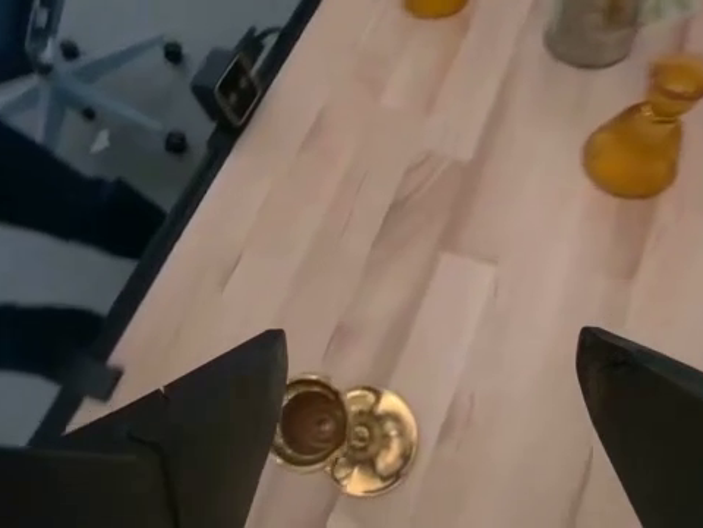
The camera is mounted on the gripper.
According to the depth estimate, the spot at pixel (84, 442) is 59mm from the camera.
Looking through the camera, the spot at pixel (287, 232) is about 378mm away.
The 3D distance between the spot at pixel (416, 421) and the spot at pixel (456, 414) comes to 26mm.
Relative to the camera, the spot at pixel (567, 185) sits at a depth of 353mm.
